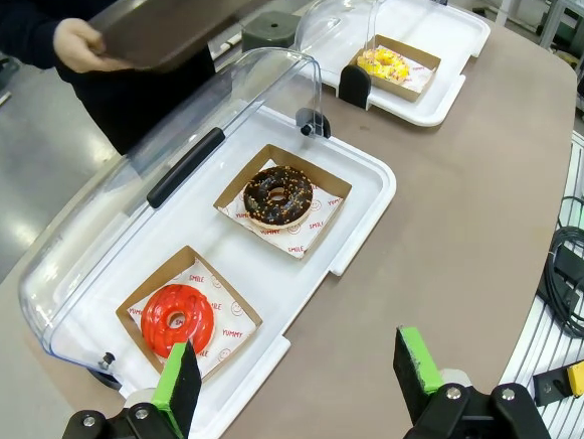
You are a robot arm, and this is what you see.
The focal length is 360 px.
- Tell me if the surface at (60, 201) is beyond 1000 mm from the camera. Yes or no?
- Yes.
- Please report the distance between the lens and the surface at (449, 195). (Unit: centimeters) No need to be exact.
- Approximately 51 cm.
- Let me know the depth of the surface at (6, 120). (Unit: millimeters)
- Approximately 2062 mm.
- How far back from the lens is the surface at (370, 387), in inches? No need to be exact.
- Approximately 15 in.
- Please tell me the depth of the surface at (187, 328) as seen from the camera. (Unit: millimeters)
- Approximately 399 mm.
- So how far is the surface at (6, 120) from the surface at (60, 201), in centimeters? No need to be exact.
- Approximately 120 cm.
